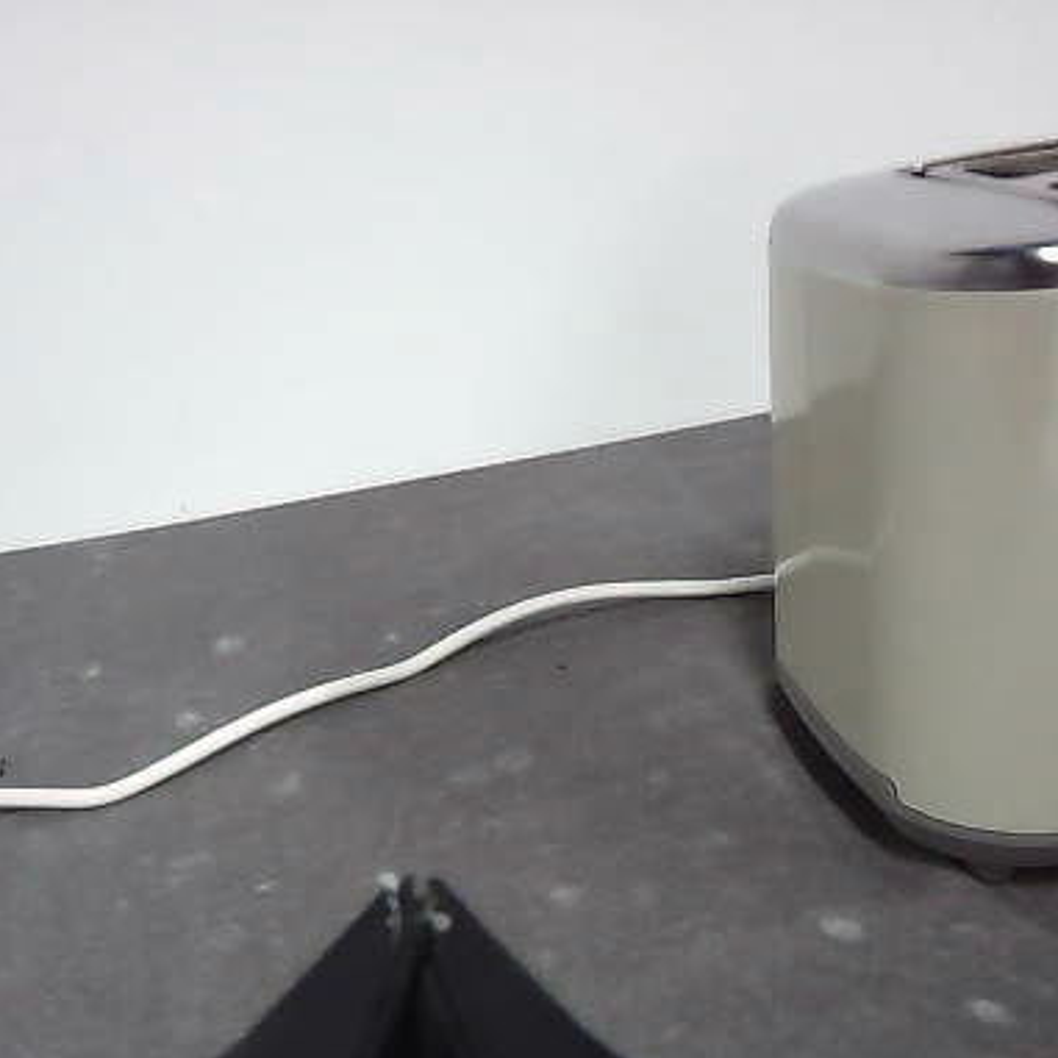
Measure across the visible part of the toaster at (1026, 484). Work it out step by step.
Real span ≈ 21.4 cm
Edges: (1026, 145), (1026, 865)
Span in the image = 865 - 145 = 720 px
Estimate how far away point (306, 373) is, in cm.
74.7
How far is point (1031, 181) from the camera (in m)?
0.338
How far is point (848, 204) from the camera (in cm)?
35.5
